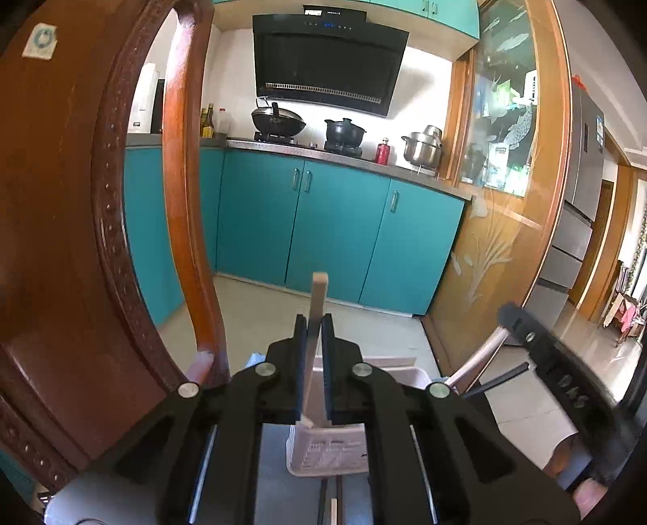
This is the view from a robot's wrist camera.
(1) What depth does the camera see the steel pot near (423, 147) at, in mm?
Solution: 1317 millimeters.
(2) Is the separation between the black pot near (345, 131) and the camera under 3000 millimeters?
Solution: Yes.
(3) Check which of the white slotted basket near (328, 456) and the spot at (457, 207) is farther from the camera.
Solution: The spot at (457, 207).
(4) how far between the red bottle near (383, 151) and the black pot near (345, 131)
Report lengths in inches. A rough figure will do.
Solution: 14 inches.
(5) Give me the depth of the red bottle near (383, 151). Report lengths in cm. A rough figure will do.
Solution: 144 centimeters.
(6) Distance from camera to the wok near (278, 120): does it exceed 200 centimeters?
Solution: No.
